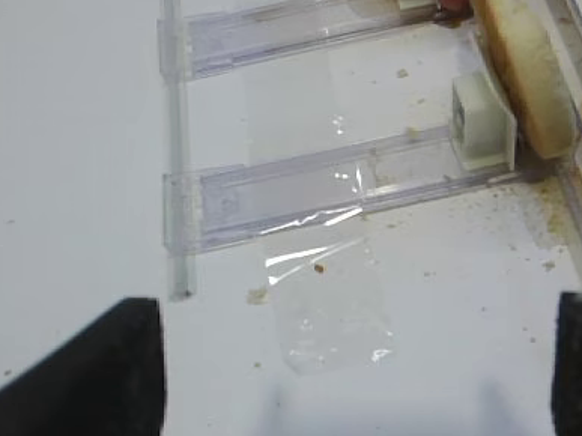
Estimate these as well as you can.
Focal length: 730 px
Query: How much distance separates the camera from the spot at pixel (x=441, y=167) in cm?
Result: 32.0
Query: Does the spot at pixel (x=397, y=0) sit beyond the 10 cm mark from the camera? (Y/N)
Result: Y
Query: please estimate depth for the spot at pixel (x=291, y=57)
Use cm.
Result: 37.0
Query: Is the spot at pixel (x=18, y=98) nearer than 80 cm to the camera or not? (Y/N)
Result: Y
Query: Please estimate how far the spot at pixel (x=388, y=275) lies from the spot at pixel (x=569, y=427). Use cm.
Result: 18.8
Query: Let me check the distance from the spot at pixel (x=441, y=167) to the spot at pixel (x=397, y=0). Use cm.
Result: 10.1
